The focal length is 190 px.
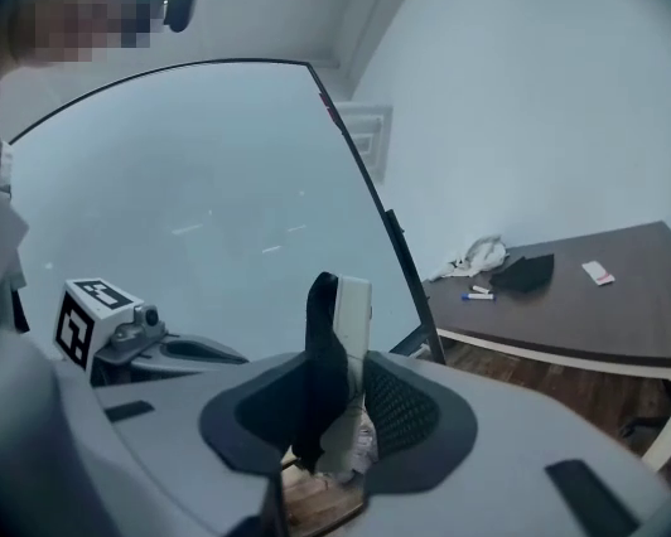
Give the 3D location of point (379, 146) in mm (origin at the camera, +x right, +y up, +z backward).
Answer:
(389, 1113, -1529)

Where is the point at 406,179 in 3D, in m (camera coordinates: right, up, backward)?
(0.587, 0.739, -1.427)

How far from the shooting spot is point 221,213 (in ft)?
1.024

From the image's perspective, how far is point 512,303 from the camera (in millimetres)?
461

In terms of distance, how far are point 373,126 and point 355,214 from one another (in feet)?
4.859

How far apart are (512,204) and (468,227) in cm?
33.5

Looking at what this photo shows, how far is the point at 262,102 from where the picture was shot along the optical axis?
1.202 feet

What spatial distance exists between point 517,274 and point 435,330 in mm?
445

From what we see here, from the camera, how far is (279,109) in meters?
0.384

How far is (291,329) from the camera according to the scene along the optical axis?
0.341 m

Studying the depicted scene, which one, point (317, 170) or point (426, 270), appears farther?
point (426, 270)

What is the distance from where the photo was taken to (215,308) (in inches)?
11.42

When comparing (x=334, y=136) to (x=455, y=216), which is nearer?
(x=334, y=136)

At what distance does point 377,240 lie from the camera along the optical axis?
45.4cm

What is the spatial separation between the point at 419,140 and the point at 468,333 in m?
1.326

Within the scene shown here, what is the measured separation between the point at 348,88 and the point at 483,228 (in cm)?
194.9

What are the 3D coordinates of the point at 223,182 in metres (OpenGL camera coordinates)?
(-0.215, 0.163, -0.318)

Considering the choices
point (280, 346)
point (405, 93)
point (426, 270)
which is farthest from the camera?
point (426, 270)

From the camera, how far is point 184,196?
0.931ft

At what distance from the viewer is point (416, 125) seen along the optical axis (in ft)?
3.602

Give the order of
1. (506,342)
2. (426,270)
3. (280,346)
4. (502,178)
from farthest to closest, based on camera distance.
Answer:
1. (426,270)
2. (502,178)
3. (506,342)
4. (280,346)

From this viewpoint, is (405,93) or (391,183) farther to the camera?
(391,183)

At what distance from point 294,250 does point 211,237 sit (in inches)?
6.05
